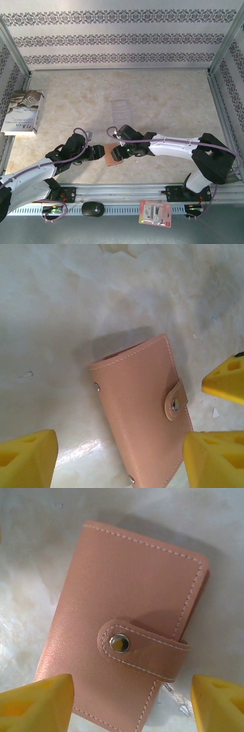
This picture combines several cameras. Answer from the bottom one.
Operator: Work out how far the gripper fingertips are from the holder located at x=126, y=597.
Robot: around 42 millimetres
